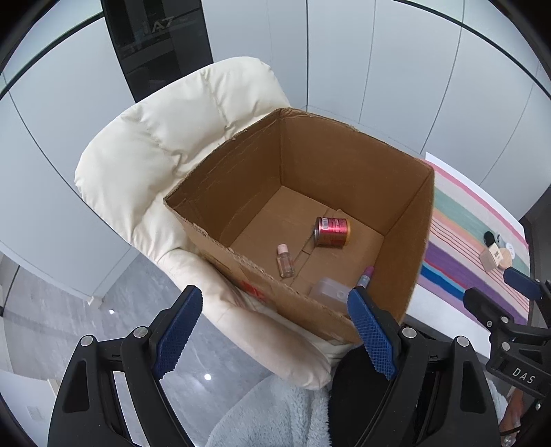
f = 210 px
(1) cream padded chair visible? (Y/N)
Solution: Y
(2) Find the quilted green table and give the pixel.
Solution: I can't spot any quilted green table.
